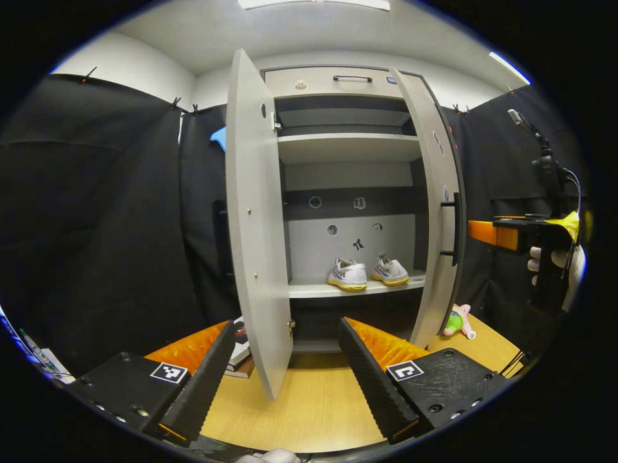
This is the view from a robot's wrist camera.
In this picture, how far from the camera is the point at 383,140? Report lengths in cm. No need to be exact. It's roughly 46cm from the lens.
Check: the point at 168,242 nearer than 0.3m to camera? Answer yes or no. No.
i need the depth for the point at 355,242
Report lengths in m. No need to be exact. Somewhere near 0.74m.
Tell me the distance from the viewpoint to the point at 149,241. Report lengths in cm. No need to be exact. Somewhere near 71cm.
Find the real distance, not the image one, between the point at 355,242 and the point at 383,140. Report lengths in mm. About 418mm.
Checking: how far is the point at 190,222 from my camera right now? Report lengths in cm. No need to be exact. That's 93cm.
